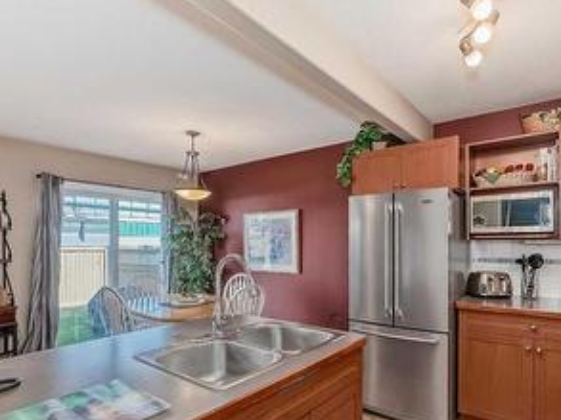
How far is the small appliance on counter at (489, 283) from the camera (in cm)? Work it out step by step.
Endpoints: (466, 284), (512, 286)
Physical size ≈ 34.8 cm
Apparent size = √((512 - 466)² + (286 - 284)²) = 46 px
Focal length ≈ 370 px
Distance from the camera = focal length · physical size / apparent size = 370 · 34.8 / 46 = 279.9 cm
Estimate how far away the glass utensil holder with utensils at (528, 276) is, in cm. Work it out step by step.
Endpoints: (524, 254), (532, 299)
Physical size ≈ 34.2 cm
Apparent size = √((532 - 524)² + (299 - 254)²) = 46 px
Distance from the camera = focal length · physical size / apparent size = 370 · 34.2 / 46 = 275.1 cm
